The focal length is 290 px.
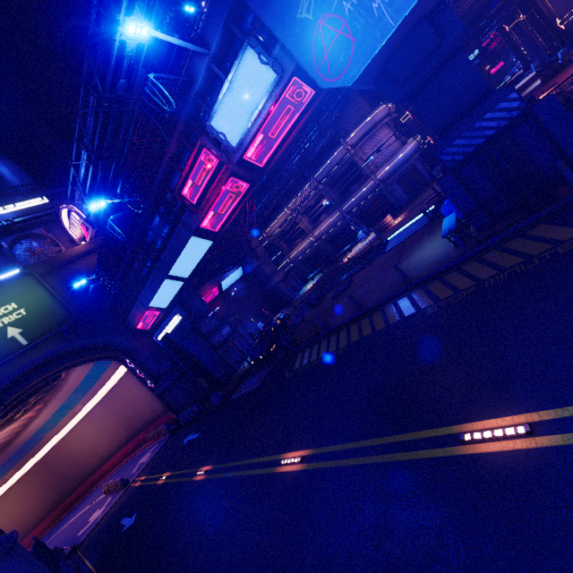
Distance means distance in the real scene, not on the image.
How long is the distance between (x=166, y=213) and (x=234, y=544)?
15455 millimetres

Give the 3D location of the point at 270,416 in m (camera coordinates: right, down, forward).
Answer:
(-0.73, 6.10, 13.41)

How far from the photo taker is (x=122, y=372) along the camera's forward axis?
32406 millimetres

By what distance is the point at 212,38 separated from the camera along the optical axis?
10.6 metres

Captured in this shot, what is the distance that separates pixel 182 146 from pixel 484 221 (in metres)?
14.3

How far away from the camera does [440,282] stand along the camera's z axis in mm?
11398

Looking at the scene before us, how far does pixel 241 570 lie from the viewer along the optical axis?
284 inches

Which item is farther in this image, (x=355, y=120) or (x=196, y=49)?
(x=355, y=120)

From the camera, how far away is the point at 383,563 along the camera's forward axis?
4.92m

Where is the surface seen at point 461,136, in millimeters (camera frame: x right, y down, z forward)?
(6744, -5778, 11039)

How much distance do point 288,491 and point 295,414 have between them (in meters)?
3.49

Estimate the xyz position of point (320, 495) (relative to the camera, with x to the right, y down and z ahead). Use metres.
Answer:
(0.87, 5.26, 7.21)

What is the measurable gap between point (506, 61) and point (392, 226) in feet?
218

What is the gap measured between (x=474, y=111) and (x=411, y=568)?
1351 cm

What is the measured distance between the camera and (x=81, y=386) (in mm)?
33125

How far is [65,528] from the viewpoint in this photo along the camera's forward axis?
98.3ft

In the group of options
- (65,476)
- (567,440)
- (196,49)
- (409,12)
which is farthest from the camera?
(65,476)

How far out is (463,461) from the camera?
17.3ft

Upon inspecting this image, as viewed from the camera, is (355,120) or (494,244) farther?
(355,120)

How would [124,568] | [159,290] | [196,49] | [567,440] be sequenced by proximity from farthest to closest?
[159,290]
[124,568]
[196,49]
[567,440]

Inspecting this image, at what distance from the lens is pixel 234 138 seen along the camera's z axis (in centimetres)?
1204

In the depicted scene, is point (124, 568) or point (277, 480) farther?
point (124, 568)

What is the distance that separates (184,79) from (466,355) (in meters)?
13.7
